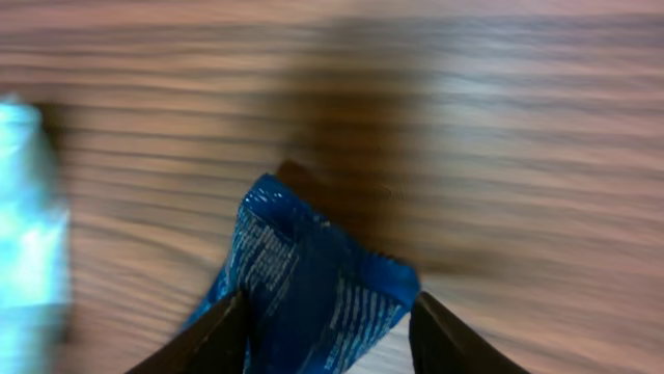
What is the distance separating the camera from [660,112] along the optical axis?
0.091 metres

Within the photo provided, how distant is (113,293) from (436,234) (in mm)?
123

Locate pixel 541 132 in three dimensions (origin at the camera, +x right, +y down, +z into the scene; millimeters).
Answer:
(61, -15, 96)

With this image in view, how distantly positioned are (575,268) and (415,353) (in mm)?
57

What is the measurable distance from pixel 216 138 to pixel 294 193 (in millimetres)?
32

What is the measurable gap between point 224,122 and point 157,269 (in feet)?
0.203

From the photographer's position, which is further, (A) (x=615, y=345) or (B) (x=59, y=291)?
(B) (x=59, y=291)

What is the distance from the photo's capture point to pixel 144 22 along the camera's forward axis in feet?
0.354

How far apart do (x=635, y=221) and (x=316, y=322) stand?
9.6 cm

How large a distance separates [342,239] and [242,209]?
0.031m

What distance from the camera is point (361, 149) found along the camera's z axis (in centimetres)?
10.5

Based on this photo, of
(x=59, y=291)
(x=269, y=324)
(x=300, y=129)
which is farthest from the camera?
(x=59, y=291)

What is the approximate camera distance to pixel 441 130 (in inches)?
3.95

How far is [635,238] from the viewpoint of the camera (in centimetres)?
9.8

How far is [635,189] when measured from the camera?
95mm

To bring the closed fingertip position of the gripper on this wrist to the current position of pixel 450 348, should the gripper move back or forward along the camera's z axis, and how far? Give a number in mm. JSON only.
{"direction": "back", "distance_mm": 28}

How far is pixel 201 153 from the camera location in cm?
11.3

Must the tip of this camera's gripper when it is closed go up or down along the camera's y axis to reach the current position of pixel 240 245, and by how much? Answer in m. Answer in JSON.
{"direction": "up", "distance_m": 0.018}

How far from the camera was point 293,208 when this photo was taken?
0.321 feet

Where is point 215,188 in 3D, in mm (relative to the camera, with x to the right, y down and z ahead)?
(-39, 1, 115)

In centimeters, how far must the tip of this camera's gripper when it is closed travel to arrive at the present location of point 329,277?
1.4

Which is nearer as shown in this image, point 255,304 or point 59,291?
point 255,304

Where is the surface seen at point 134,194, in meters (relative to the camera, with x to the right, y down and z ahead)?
(-0.070, 0.003, 0.120)

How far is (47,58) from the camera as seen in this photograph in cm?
11.6

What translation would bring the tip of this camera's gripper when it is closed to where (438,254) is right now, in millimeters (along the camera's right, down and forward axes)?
(35, -13, 13)

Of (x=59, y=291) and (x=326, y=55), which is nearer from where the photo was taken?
(x=326, y=55)

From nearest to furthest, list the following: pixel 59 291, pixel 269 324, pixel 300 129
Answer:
1. pixel 269 324
2. pixel 300 129
3. pixel 59 291
